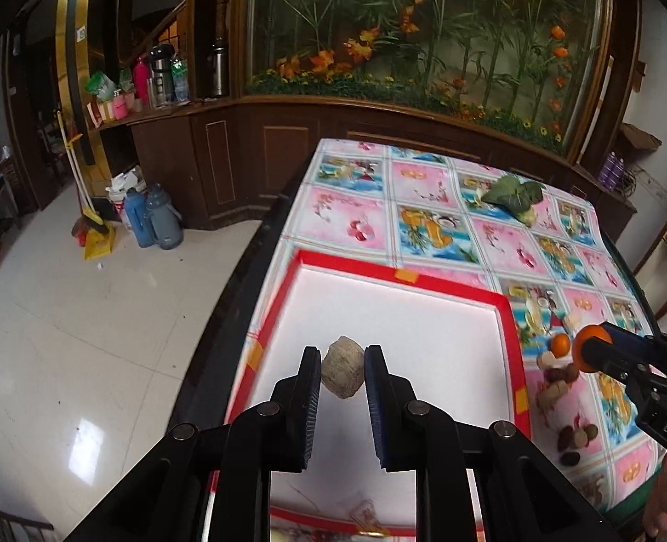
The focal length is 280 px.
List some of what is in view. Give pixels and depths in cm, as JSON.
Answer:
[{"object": "red-rimmed tray", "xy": [510, 338], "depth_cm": 26.6}]

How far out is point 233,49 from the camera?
958 mm

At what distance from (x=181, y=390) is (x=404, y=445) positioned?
0.249 meters

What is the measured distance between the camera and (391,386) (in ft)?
0.286

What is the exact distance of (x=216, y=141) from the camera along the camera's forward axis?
121.8 centimetres

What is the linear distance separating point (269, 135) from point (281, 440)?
1427 millimetres

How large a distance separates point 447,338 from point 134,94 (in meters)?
1.923

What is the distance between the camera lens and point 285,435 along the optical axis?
68 mm

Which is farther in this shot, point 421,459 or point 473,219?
point 473,219

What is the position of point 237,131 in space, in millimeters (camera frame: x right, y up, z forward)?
(-486, 704, 1245)

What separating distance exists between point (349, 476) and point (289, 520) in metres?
0.062

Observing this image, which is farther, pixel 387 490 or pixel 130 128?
pixel 130 128

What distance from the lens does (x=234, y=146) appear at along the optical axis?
1.296 m

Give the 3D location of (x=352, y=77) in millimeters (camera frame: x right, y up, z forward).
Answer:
(81, 895, 1081)

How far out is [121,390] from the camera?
84.8 cm

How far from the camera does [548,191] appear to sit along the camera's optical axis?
1.763 feet

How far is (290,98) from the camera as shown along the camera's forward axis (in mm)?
1113

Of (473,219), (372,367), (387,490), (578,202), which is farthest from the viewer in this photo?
(578,202)
